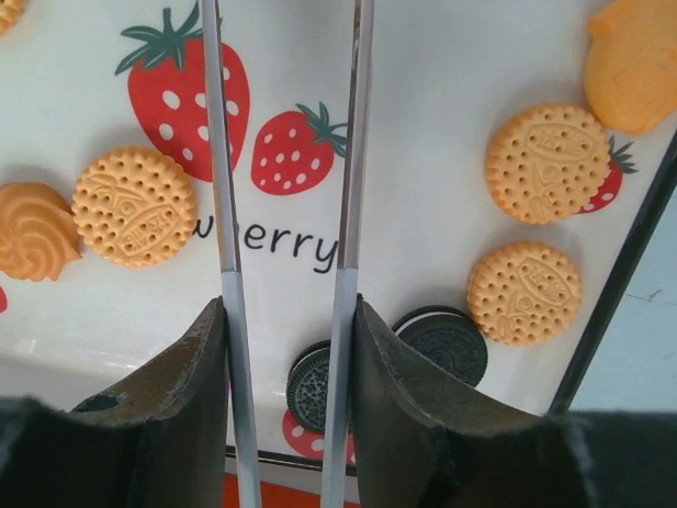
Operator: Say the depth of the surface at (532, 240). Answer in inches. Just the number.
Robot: 8.3
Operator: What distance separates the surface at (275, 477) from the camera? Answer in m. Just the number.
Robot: 0.241
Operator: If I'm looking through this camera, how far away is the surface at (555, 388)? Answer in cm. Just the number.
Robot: 23.4
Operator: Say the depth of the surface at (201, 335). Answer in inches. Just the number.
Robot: 4.3
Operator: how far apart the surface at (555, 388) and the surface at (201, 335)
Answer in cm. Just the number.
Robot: 19.1
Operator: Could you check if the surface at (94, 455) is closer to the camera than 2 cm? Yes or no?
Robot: No.
